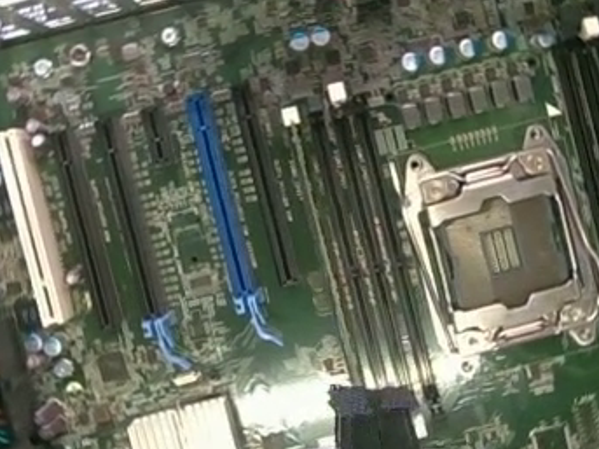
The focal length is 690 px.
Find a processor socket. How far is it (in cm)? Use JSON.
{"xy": [510, 268], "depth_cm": 31.5}
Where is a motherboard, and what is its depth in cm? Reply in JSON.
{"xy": [247, 203], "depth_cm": 31.4}
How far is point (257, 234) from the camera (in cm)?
31.4
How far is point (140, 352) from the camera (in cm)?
31.3
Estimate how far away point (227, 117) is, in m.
0.313
